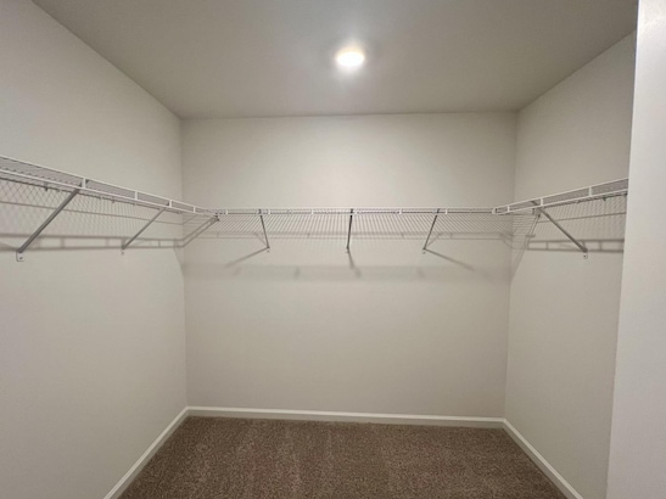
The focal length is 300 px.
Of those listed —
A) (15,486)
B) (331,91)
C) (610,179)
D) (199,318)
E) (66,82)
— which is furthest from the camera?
(199,318)

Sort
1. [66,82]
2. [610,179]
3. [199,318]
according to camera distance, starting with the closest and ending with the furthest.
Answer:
[66,82]
[610,179]
[199,318]

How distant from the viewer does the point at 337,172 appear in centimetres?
242

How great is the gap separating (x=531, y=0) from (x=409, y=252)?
1.53 metres

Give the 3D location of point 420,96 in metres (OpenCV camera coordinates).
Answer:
(0.59, -1.04, 2.15)

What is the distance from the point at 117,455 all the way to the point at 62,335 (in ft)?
2.88

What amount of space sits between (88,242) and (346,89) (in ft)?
5.81

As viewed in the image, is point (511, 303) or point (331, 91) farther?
point (511, 303)

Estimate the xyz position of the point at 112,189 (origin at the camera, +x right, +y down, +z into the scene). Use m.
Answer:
(-1.04, -0.28, 1.33)

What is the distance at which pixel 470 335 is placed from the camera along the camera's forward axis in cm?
245

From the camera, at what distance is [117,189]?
1.31m

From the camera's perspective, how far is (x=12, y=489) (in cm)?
103

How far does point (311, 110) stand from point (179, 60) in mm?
961

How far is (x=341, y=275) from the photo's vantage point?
2442 mm

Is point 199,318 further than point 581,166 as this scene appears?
Yes

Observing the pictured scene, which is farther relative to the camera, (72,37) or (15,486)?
(72,37)

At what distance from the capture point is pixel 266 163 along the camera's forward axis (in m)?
2.42

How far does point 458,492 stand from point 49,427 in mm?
2195

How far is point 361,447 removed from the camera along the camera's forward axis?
2.12m

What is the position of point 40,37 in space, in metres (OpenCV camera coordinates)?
(-1.26, -0.91, 1.23)

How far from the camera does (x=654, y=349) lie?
19.7 inches

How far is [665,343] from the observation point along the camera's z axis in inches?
19.1

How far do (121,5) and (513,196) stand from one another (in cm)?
264
